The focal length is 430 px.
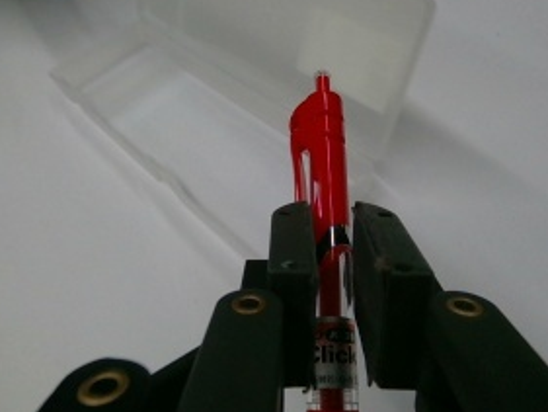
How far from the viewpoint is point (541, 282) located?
17.1cm

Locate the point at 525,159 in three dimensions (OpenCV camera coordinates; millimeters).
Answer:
(124, -23, 205)

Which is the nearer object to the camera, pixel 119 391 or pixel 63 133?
pixel 119 391

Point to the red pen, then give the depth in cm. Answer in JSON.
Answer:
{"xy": [322, 155], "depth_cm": 9.7}

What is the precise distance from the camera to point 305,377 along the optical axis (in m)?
0.073

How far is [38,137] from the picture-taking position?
0.275 meters

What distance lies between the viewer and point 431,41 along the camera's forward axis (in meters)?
0.263

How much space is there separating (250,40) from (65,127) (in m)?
0.136

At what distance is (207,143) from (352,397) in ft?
0.619

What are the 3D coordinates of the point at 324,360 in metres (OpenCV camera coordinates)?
(0.010, 0.030, 0.083)

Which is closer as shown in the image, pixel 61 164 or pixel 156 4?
pixel 61 164

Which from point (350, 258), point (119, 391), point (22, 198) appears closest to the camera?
point (119, 391)

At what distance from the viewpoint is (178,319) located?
0.190 metres

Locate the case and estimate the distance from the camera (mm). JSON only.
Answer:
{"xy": [236, 79], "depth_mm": 259}

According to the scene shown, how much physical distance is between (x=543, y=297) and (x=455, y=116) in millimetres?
105

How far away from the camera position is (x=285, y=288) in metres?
0.070

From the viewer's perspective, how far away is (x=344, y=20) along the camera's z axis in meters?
0.182

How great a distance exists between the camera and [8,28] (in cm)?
36.0

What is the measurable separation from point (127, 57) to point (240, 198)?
161 mm
